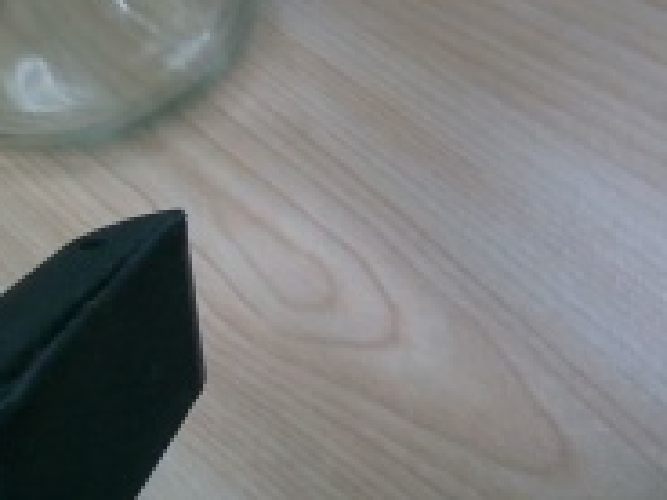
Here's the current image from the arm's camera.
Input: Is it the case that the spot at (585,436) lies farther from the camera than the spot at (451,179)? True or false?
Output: false
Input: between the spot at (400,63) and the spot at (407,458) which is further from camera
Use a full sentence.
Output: In terms of distance to the camera, between the spot at (400,63) and the spot at (407,458) the larger belongs to the spot at (400,63).
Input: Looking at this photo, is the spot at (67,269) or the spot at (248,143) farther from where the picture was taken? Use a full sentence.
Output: As for the spot at (67,269) and the spot at (248,143), the farther away is the spot at (248,143).
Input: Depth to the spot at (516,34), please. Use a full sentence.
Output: Relative to the camera, the spot at (516,34) sits at a depth of 17.0 cm.
